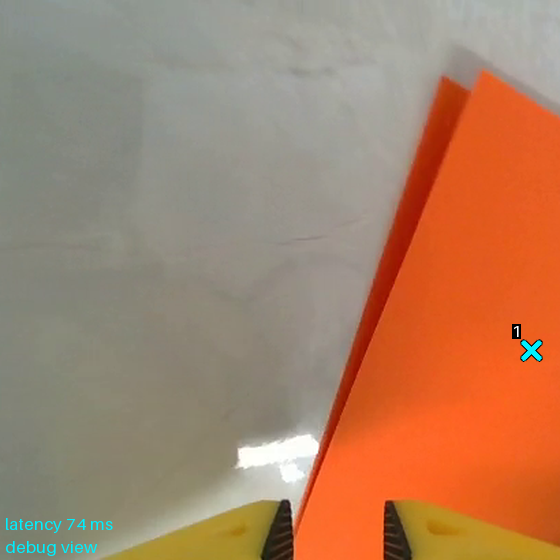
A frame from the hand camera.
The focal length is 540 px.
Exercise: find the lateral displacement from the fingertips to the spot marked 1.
Probably 5 cm to the right.
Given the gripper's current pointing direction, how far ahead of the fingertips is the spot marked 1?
Around 5 cm to go.
